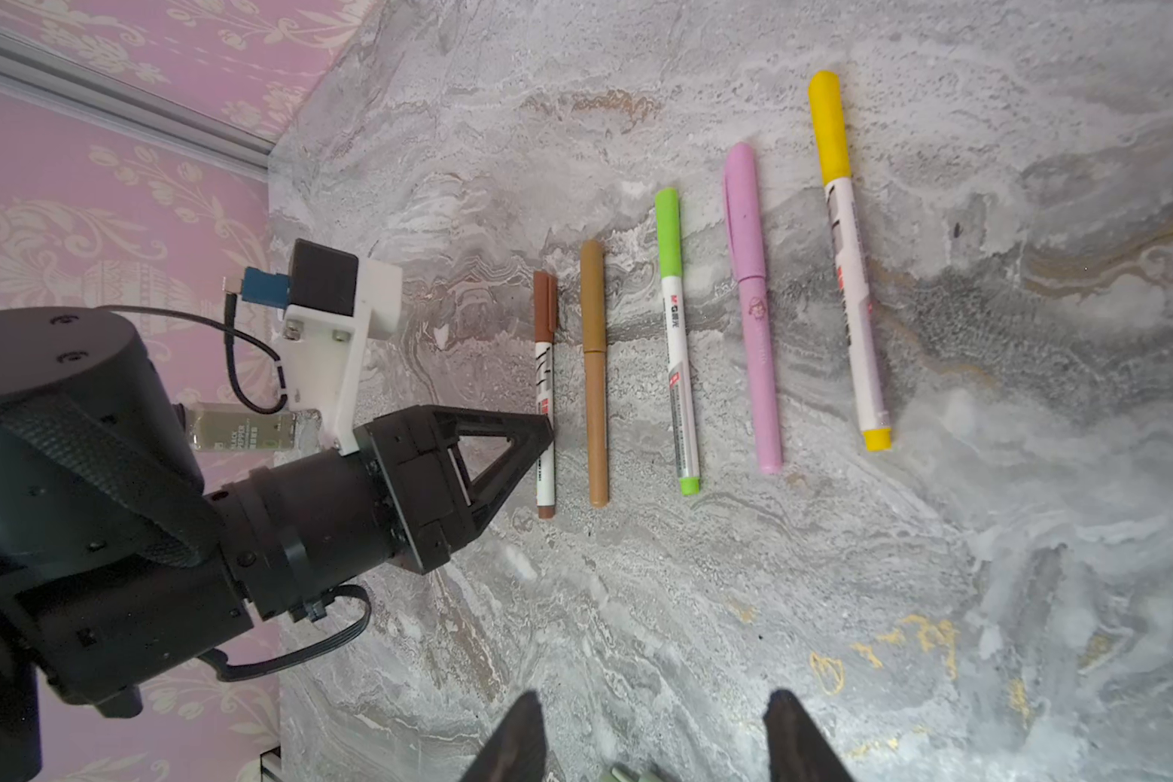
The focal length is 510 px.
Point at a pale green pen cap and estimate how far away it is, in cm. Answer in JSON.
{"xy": [670, 230], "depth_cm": 25.0}
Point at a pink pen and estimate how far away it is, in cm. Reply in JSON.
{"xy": [740, 174], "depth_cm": 22.4}
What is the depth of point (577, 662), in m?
0.30
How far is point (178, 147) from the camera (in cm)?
62.7
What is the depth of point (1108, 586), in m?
0.16
